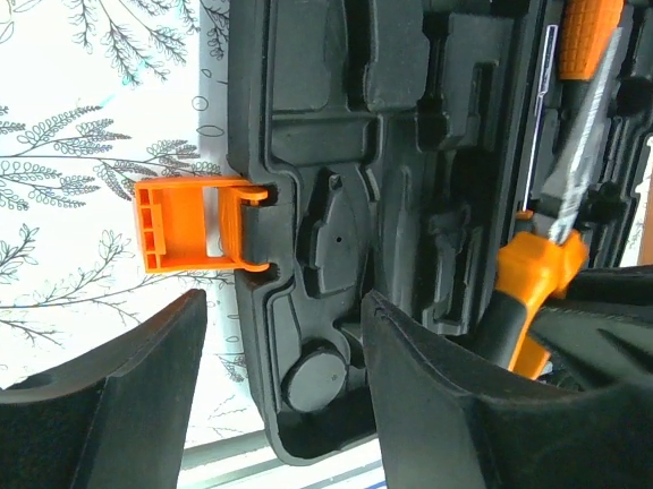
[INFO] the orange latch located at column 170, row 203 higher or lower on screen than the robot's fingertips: higher
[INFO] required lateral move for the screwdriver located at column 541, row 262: right
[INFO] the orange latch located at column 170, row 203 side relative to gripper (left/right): left
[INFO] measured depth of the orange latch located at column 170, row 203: 17.0 cm
